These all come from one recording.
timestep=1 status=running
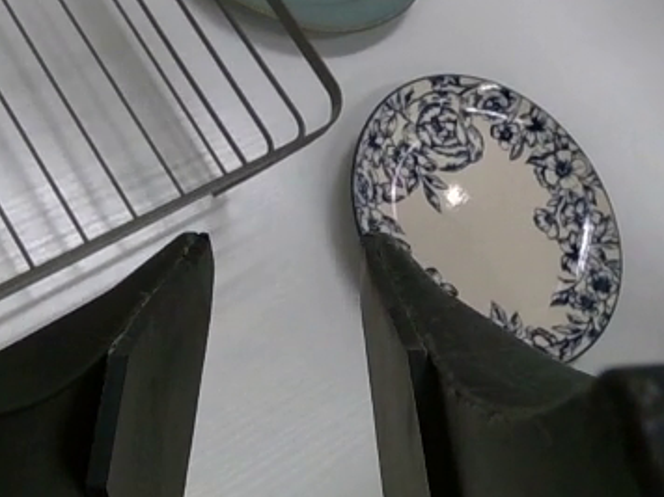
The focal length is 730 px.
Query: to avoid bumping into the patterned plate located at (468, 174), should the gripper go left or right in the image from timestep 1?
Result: Left
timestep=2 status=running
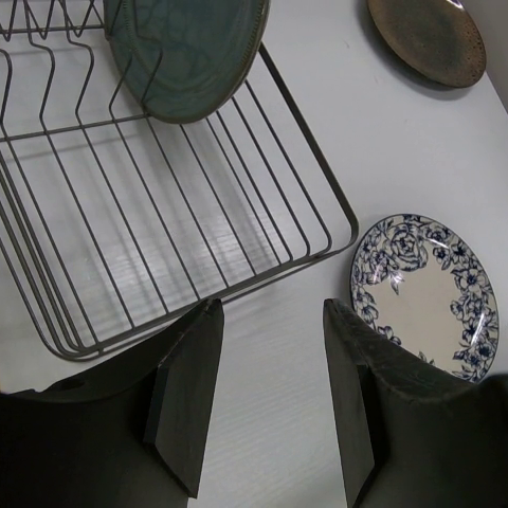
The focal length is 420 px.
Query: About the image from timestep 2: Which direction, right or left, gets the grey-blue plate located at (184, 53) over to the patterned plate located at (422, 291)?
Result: Right
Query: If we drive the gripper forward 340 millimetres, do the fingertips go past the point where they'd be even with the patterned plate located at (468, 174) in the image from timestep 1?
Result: Yes
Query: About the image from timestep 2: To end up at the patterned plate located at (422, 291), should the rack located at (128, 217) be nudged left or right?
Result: Right
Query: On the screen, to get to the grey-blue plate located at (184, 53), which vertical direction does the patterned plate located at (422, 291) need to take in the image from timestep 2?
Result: Up
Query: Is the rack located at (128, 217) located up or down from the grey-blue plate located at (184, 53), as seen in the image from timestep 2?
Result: Down
